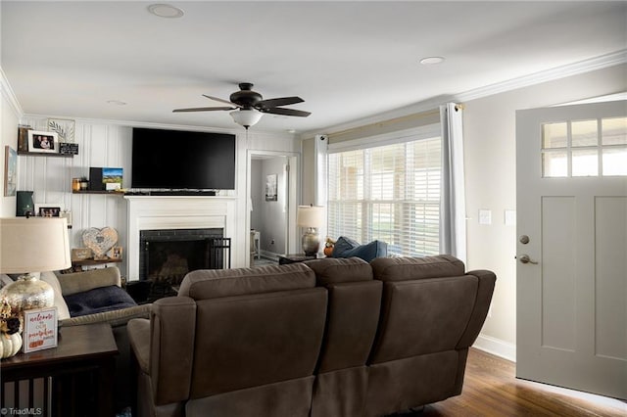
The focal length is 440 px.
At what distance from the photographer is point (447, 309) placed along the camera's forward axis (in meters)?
2.63

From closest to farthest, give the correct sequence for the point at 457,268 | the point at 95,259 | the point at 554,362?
the point at 457,268, the point at 554,362, the point at 95,259

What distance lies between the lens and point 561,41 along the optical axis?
296 centimetres

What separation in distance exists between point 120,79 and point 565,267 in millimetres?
3962

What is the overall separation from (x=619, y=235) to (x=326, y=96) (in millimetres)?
2824

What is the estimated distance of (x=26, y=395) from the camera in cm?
227

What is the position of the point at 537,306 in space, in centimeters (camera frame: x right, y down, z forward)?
(170, 75, 335)

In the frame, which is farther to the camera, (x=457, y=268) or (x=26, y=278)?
(x=457, y=268)

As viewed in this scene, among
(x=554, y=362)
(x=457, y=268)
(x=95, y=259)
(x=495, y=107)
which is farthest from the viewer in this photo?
(x=95, y=259)

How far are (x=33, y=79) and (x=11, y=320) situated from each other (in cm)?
278

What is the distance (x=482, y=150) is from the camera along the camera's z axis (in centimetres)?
423

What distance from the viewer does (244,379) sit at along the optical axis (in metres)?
2.19

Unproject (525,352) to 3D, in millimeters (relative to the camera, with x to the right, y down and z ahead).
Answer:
(1627, 1108, 3391)

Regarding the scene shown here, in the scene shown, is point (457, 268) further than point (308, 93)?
No

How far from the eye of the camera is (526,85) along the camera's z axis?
3820 mm

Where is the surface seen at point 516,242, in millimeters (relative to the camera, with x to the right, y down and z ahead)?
(1600, 266, 3479)

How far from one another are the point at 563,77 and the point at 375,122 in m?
2.39

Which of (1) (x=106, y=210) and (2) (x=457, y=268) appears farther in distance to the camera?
(1) (x=106, y=210)

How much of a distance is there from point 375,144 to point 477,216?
180cm

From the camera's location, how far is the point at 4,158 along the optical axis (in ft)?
13.6

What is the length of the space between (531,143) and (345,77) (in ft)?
5.27

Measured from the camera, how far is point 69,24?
2.69 metres

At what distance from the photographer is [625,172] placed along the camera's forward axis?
301 centimetres
